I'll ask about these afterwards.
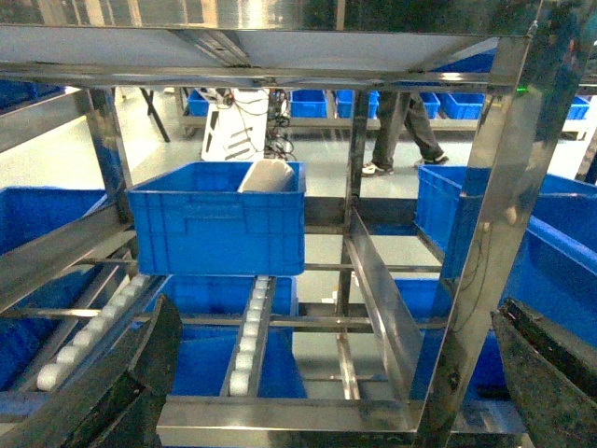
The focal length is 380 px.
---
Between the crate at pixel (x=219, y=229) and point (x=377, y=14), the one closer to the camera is point (x=377, y=14).
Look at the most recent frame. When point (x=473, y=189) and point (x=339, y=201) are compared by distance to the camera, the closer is point (x=473, y=189).
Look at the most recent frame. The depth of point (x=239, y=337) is 56.2 centimeters.
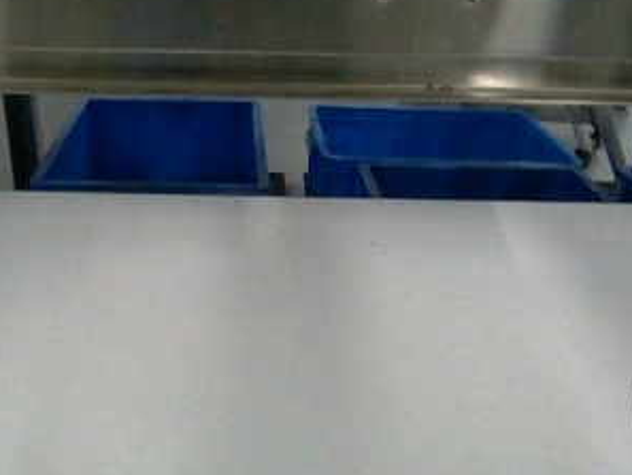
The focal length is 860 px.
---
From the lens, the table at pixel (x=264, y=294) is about 53.9 centimeters away.
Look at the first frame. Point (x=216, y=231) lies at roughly 67.4 centimeters from the camera.
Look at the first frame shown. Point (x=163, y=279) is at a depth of 77.3 centimeters.
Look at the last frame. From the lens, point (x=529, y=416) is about 47.1 centimeters away.
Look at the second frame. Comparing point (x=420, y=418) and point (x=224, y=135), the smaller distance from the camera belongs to point (x=420, y=418).
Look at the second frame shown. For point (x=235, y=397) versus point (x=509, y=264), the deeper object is point (x=509, y=264).
